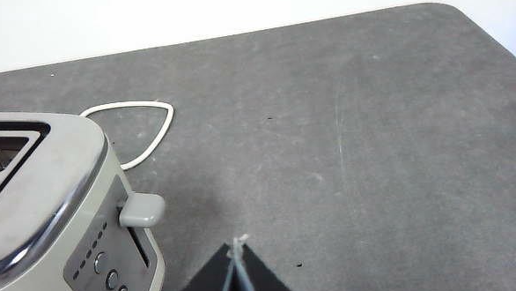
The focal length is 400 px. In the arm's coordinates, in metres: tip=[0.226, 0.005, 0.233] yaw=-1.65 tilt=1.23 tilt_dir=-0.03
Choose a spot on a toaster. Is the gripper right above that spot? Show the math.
Toaster: pixel (55, 246)
Going straight down, the gripper lands: below the picture
Gap right in the picture ~ -0.110 m
Gap up in the picture ~ 0.055 m
Picture right, in the arm's axes = (cos(yaw), sin(yaw)) = (cos(-1.65), sin(-1.65)) = (-0.079, -0.997)
Picture up, in the arm's axes = (-sin(yaw), cos(yaw)) = (0.997, -0.079)
Move = gap right * picture right + gap up * picture up = -0.110 * (-0.079, -0.997) + 0.055 * (0.997, -0.079) = (0.064, 0.105) m
Target = tip + move = (0.226, 0.005) + (0.064, 0.105) = (0.290, 0.110) m
Length of the move = sqrt(0.064**2 + 0.105**2) = 0.123 m
Lined up (within 0.02 m)? 0.123 >= 0.02, so no
